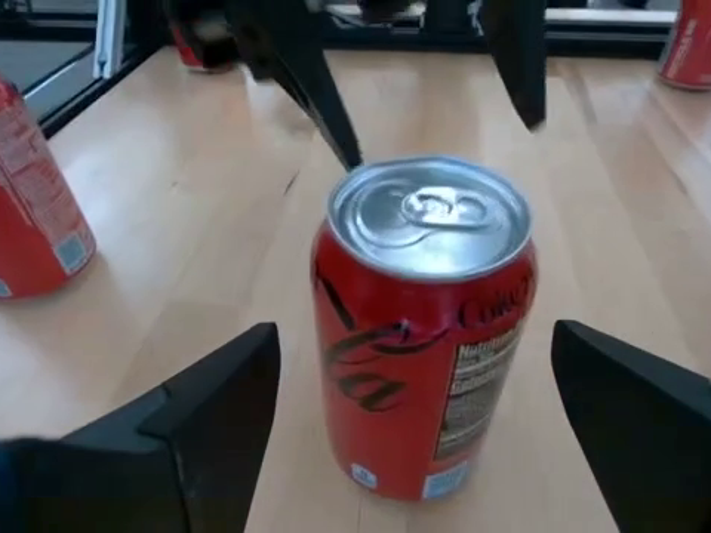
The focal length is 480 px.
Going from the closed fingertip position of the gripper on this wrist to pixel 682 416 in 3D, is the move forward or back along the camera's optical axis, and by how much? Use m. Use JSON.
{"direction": "back", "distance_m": 0.043}

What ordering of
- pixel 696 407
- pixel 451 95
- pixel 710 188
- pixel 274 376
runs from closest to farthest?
pixel 696 407
pixel 274 376
pixel 710 188
pixel 451 95

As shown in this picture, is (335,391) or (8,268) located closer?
(335,391)

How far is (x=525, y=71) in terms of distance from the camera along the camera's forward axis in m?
0.188

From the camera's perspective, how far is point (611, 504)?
84 mm

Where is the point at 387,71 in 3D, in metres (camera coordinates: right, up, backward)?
(0.034, 0.208, -0.508)

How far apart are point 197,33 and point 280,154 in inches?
7.72

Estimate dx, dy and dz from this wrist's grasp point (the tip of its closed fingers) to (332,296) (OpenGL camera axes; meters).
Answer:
(-0.018, 0.011, -0.011)

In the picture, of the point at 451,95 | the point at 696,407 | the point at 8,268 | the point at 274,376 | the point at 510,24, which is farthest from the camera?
the point at 451,95

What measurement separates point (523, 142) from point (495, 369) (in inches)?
12.39

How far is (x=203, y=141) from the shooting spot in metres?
0.405

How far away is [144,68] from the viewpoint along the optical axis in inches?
20.91

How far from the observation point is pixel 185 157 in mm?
387

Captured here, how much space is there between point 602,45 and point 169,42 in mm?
507

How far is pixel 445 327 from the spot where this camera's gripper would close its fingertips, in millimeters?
9

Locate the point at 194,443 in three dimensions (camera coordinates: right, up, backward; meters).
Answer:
(-0.022, -0.024, -0.066)

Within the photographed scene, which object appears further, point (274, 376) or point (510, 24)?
point (510, 24)

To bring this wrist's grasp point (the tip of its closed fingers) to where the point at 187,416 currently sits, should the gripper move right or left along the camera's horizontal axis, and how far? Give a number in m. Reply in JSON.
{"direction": "left", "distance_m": 0.036}

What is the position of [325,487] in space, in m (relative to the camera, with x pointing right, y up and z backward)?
(-0.012, -0.090, -0.193)

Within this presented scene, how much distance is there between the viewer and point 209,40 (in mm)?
194

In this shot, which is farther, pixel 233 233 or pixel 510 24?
pixel 233 233

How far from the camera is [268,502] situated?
0.190m

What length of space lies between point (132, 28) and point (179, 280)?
0.429 meters

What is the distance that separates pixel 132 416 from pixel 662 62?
575 mm

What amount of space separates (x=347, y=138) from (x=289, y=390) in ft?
0.391

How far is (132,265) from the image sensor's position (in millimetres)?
293

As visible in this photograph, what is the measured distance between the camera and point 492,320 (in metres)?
0.112
